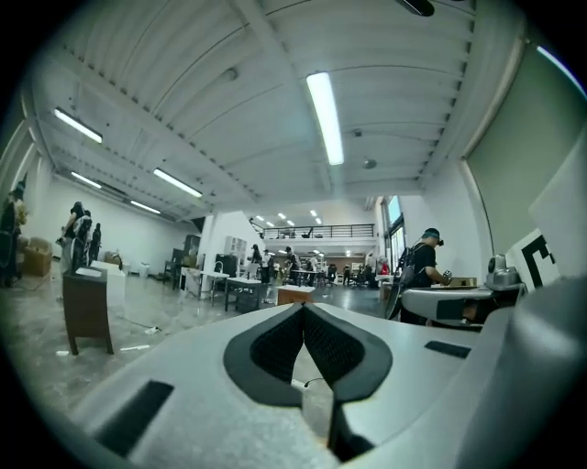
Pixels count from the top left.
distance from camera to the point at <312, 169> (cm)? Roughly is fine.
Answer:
232 cm
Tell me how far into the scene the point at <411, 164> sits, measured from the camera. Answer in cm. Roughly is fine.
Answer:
181 cm
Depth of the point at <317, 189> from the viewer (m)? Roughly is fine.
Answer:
2.84 m
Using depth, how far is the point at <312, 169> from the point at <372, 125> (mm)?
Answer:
1211 mm
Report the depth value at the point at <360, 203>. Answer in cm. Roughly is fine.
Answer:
500 cm
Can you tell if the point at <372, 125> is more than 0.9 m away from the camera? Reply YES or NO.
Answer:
YES
